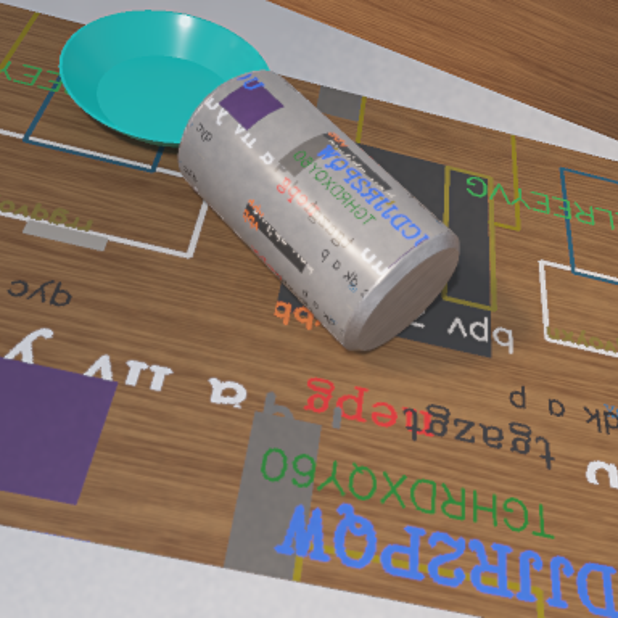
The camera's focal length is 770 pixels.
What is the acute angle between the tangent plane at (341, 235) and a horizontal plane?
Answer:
40°
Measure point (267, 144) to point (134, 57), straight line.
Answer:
15.2 centimetres
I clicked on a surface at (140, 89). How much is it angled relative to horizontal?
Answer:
0°
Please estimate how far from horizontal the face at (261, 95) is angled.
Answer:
5°
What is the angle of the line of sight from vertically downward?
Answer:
39°
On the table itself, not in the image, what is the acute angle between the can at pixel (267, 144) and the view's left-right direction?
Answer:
49°
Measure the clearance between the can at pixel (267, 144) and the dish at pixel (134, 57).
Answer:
0.6 centimetres
